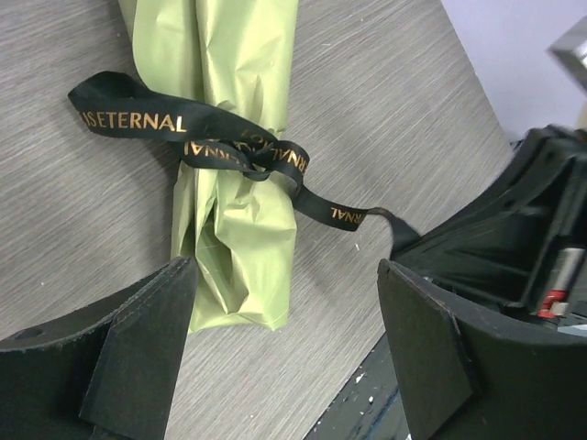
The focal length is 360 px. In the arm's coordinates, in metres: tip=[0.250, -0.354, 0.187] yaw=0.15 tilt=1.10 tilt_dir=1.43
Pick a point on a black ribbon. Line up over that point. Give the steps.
Black ribbon: pixel (211, 137)
Where the gripper would land: (202, 270)
Offset right in the picture ≈ -0.003 m
Offset up in the picture ≈ 0.089 m
Picture right, in the arm's axes = (cos(yaw), sin(yaw)) = (cos(0.15), sin(0.15)) = (0.989, 0.149)
Picture up, in the arm's axes = (-sin(yaw), cos(yaw)) = (-0.149, 0.989)
Move = offset right · picture right + offset up · picture up = -0.003 · (0.989, 0.149) + 0.089 · (-0.149, 0.989) = (-0.016, 0.088) m
New position = tip + move = (0.250, -0.354) + (-0.016, 0.088) = (0.234, -0.266) m
Distance to move = √((-0.016)² + 0.088²) = 0.089 m
Lined up already (within 0.02 m)? 0.089 ≥ 0.02, so no
